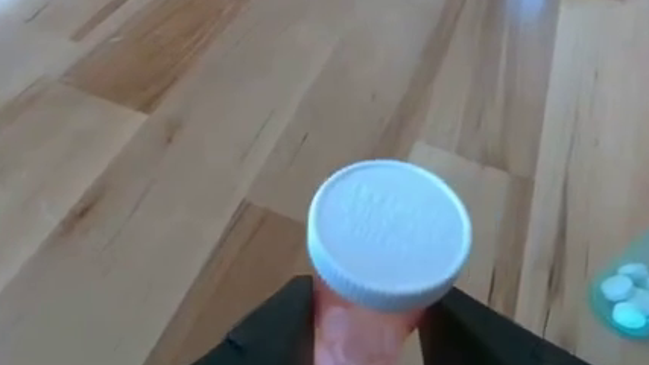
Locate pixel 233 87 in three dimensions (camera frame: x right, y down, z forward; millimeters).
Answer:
(-34, -36, 189)

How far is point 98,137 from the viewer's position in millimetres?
167

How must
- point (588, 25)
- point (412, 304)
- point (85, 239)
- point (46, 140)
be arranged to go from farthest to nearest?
point (588, 25)
point (46, 140)
point (85, 239)
point (412, 304)

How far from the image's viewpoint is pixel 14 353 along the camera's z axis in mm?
122

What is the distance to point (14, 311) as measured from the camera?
129mm

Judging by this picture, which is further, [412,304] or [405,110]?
[405,110]

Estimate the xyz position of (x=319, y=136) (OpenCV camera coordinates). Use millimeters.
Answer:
(-2, -16, 178)

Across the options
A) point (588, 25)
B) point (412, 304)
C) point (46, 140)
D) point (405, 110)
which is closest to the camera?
point (412, 304)

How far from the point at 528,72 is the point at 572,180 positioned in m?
0.06

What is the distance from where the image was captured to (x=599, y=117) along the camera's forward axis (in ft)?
0.65

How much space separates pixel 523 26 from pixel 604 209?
0.10 m

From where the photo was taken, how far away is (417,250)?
76 millimetres

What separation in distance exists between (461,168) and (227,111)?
3.40 inches

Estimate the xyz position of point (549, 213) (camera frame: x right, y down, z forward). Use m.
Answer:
(0.077, 0.011, 0.167)

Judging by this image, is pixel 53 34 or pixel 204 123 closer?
pixel 204 123

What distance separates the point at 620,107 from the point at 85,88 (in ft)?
0.69

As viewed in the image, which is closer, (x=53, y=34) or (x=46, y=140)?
(x=46, y=140)

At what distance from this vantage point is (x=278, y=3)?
0.23 metres

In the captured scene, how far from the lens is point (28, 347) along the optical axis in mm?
123

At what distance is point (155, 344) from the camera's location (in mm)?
127

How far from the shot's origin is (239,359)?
6.6cm

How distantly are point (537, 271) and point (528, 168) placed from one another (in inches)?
1.68

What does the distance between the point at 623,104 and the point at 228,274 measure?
0.18 meters
